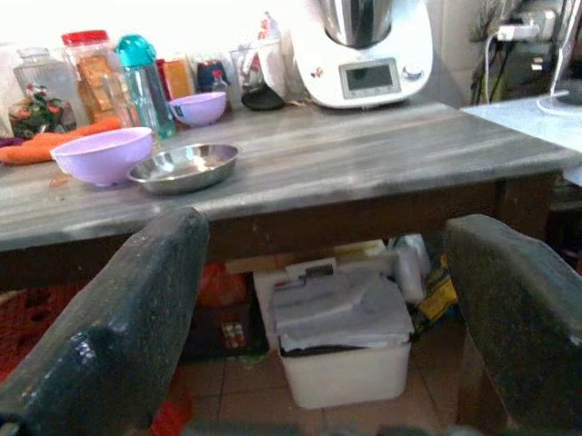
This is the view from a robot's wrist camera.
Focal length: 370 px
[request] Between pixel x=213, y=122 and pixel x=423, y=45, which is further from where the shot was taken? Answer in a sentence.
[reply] That would be pixel x=213, y=122.
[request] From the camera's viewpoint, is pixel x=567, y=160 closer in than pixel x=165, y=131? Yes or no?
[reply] yes
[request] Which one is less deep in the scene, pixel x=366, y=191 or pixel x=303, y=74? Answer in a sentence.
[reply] It's pixel x=366, y=191.
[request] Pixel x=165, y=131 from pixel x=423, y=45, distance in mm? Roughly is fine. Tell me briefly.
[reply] 578 millimeters or so.
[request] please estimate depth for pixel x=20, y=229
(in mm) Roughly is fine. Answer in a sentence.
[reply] That's 446 millimeters.
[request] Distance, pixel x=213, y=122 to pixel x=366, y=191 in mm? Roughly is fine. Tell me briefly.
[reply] Somewhere around 575 millimeters.
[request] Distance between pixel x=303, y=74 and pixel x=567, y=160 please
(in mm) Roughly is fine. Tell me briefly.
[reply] Roughly 524 millimeters.
